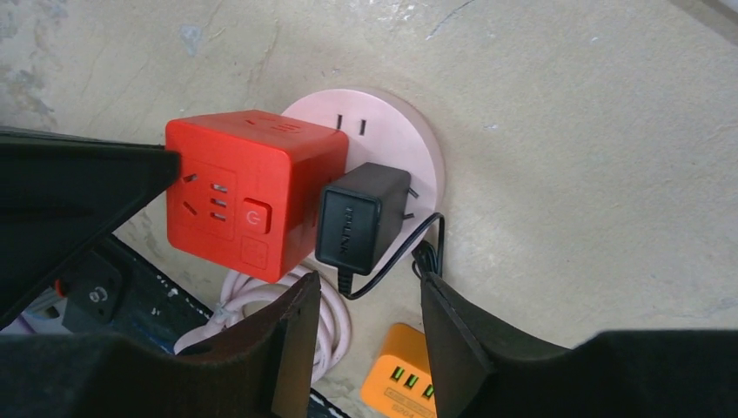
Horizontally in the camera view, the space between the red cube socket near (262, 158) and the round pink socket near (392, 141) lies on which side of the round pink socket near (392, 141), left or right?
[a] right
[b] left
[b]
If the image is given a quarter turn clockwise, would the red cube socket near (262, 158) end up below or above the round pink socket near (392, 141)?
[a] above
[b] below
[a]
